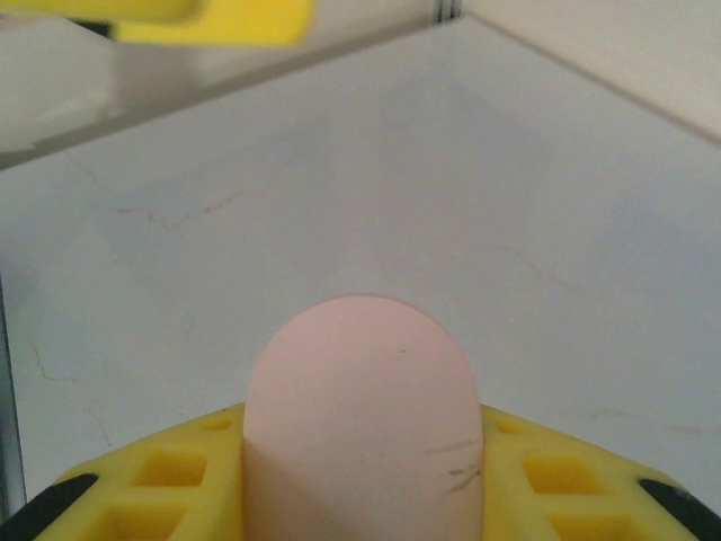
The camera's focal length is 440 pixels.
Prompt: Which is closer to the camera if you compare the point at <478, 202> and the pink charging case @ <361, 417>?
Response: pink charging case @ <361, 417>

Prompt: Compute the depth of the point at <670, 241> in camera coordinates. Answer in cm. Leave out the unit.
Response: 40

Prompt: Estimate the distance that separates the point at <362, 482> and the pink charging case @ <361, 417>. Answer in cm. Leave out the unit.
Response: 1

